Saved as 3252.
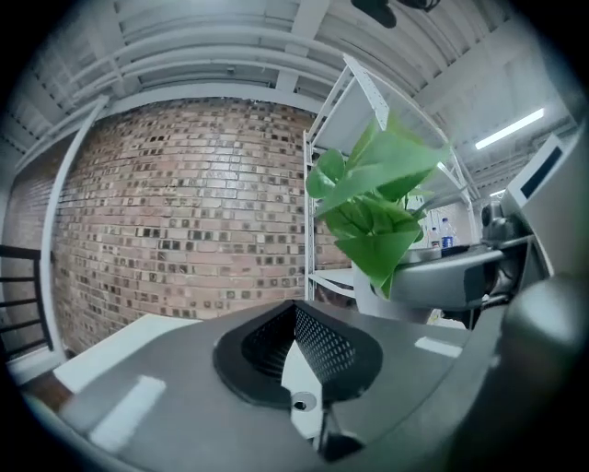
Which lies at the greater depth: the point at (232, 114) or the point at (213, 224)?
point at (232, 114)

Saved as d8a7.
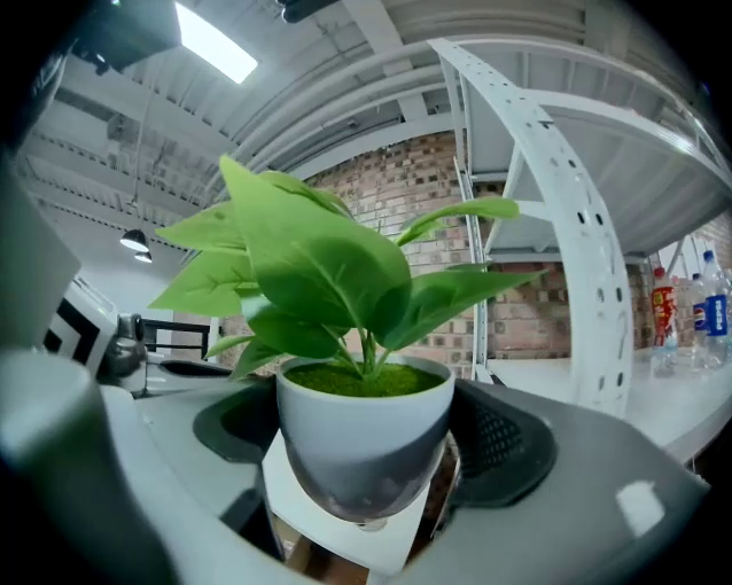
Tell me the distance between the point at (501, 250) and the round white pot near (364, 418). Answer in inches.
29.9

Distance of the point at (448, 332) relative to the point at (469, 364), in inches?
6.2

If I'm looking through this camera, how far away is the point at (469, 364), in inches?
23.4

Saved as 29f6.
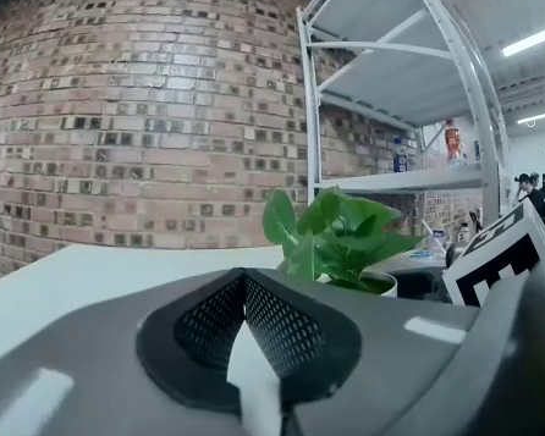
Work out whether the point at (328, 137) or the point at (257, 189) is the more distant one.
point at (328, 137)

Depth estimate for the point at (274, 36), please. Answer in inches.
25.1

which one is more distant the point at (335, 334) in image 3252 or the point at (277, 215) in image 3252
point at (277, 215) in image 3252

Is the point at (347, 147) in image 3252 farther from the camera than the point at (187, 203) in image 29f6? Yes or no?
Yes

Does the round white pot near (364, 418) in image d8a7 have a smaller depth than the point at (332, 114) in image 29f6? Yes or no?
Yes

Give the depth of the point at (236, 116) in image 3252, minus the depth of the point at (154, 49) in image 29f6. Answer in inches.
13.9

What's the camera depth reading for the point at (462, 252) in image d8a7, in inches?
27.1

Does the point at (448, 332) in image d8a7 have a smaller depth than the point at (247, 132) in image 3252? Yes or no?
Yes

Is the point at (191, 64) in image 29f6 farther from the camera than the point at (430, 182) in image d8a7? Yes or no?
No

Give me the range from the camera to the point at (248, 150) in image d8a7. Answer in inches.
54.3

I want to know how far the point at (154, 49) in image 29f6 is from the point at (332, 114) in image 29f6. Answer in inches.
34.4

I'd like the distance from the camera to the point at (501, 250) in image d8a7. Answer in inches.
22.1

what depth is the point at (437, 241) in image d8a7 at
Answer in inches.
29.4

